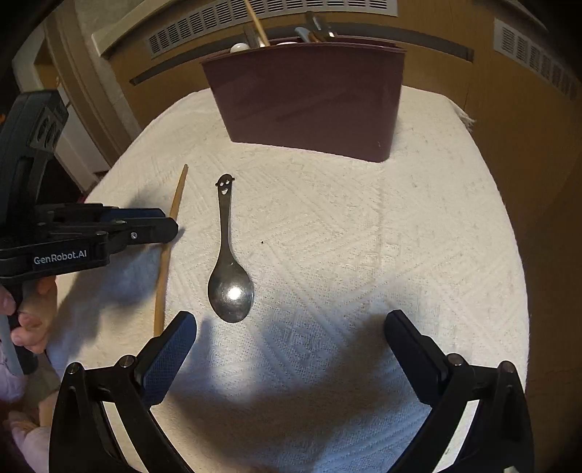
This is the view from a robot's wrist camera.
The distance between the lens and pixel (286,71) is 136 millimeters.
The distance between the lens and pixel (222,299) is 126 millimeters.
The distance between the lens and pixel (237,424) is 90 millimeters.
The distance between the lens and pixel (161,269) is 151 millimeters.
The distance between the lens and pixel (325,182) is 173 millimeters.
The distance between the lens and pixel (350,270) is 130 millimeters.
